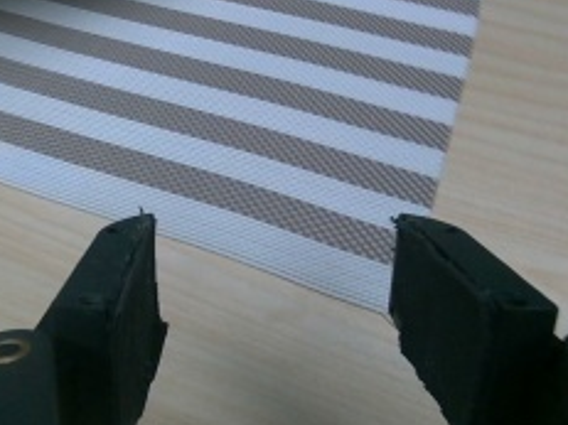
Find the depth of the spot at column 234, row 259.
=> around 15.3 cm
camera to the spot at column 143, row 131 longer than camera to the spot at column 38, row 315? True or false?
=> true
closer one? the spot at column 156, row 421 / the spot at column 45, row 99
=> the spot at column 156, row 421
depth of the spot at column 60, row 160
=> around 16.7 cm
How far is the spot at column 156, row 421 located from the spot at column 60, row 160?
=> around 8.9 cm
